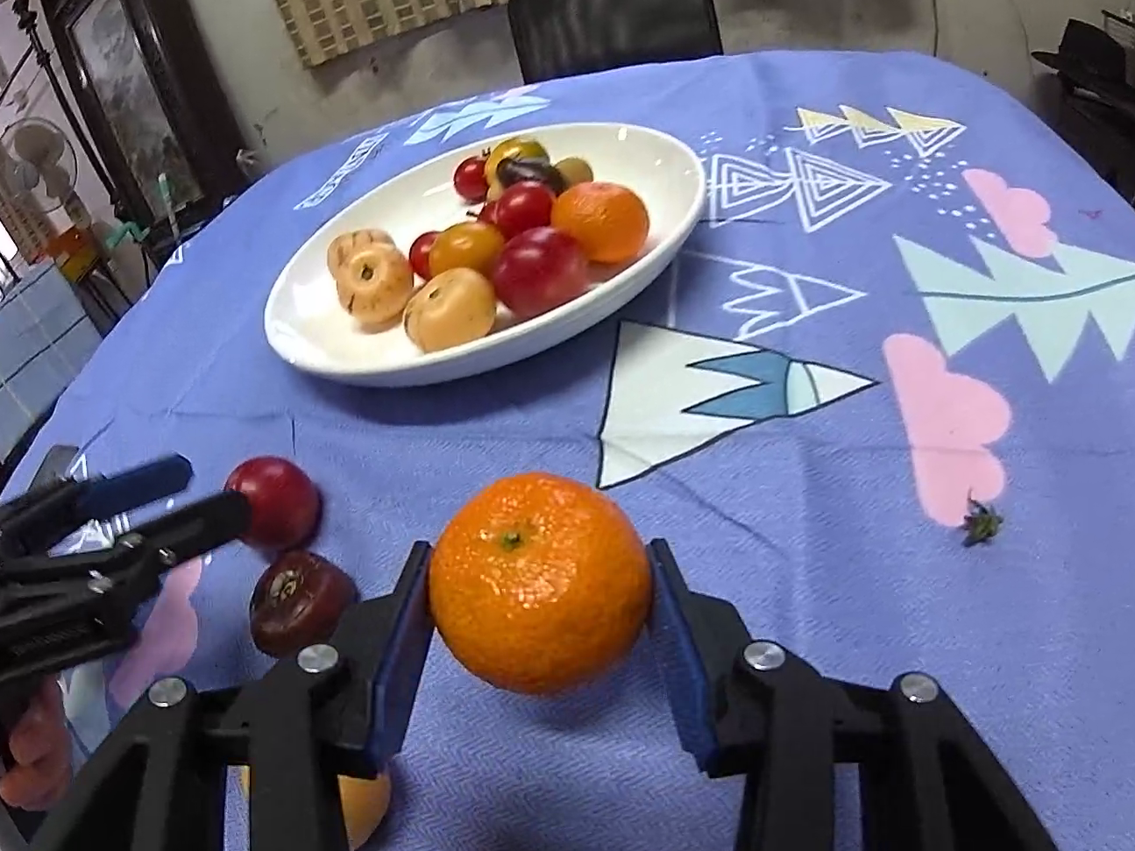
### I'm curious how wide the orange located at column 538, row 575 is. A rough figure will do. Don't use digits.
Four centimetres

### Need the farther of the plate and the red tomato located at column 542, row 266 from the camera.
The plate

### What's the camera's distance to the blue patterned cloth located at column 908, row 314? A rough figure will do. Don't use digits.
Nineteen centimetres

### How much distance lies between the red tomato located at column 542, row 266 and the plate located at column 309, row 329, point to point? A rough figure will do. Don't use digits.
Fifteen centimetres

